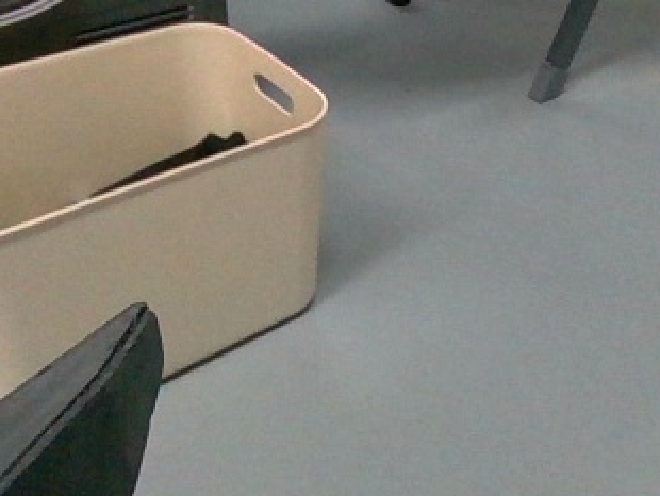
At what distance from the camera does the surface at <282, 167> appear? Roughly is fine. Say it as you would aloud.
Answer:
twenty-nine inches
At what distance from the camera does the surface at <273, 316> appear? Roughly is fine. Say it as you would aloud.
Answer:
thirty-three inches
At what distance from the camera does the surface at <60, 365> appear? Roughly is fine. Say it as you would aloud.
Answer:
three inches
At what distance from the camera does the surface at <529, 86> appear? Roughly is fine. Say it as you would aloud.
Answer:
fifty-three inches
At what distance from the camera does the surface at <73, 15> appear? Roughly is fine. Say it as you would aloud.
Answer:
thirty-nine inches
